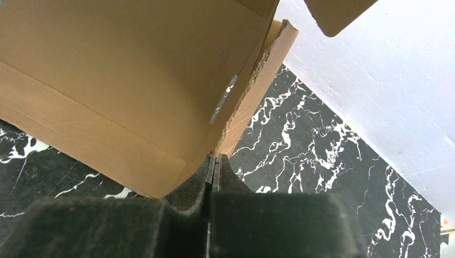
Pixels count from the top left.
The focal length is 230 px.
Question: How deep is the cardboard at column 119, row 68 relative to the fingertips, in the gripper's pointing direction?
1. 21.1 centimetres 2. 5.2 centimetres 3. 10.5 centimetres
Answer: 3.

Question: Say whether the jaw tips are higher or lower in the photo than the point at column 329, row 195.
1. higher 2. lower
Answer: 1.

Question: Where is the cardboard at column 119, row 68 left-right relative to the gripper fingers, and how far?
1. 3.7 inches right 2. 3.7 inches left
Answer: 2.

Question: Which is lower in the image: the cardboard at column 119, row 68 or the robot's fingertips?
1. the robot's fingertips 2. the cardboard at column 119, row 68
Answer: 1.

